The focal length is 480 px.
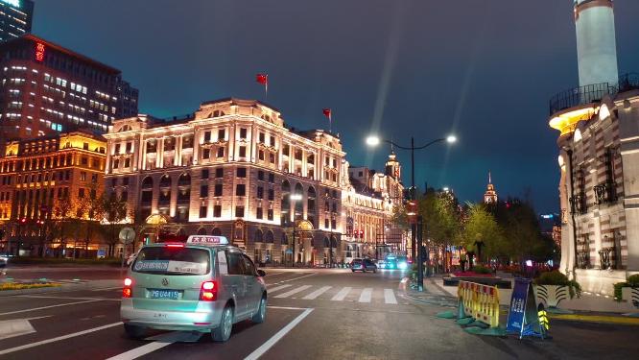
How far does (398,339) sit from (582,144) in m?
22.8

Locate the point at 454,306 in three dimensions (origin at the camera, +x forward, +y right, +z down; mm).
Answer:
(17672, 4940, 4641)

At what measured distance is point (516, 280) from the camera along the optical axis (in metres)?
10.8

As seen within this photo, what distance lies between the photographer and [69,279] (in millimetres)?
28484

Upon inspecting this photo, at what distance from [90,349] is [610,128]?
77.3 ft

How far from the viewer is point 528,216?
202 feet

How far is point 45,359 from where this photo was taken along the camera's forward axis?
299 inches

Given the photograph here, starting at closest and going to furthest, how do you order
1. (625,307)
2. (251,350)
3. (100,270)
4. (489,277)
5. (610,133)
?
(251,350) → (625,307) → (610,133) → (489,277) → (100,270)

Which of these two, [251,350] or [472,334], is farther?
[472,334]

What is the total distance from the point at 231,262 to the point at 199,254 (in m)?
1.19

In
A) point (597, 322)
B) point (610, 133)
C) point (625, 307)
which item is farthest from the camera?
point (610, 133)

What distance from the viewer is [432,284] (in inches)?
1197

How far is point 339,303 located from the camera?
57.7 feet

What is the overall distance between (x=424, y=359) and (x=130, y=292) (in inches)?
220

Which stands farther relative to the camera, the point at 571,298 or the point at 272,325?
the point at 571,298

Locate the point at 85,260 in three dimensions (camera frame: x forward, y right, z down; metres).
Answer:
(58.69, -28.43, 9.81)

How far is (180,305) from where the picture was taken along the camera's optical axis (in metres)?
8.91

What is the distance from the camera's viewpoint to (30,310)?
13.9m

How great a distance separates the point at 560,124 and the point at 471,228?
28.0 meters

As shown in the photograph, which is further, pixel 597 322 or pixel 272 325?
pixel 597 322

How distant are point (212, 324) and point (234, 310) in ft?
3.37

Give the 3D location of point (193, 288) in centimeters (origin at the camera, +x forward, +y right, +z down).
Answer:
(899, -235, 202)

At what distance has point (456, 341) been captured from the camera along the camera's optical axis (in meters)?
10.2
